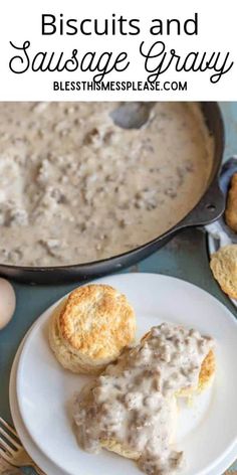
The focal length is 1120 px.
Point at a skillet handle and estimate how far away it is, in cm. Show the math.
Position in the image: (206, 208)
Edge pixels: (181, 228), (221, 191)
Size in pixels = sqrt((221 - 181)**2 + (228 - 191)**2) = 54 px
Physical size ~ 4.9 cm
Distance from the camera = focal length * physical size / size in pixels = 1120 * 4.9 / 54 = 101.6 cm
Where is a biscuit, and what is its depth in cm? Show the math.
Position in the image: (91, 328)
Edge pixels: (62, 365), (120, 293)
Size in pixels = sqrt((120 - 62)**2 + (365 - 293)**2) = 92 px
Physical size ~ 7.6 cm
Distance from the camera = focal length * physical size / size in pixels = 1120 * 7.6 / 92 = 92.5 cm
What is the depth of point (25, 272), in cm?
98.7
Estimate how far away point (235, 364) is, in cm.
94.4
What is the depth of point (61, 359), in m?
0.938
